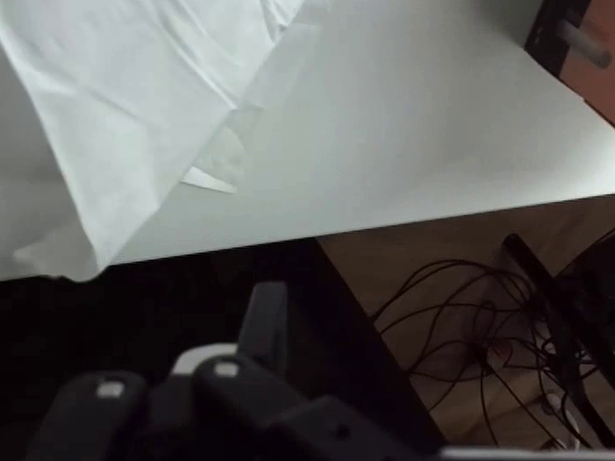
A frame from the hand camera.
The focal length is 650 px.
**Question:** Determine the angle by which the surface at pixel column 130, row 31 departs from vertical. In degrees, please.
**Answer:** 89°

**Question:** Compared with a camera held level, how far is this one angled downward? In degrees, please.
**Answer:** 46°

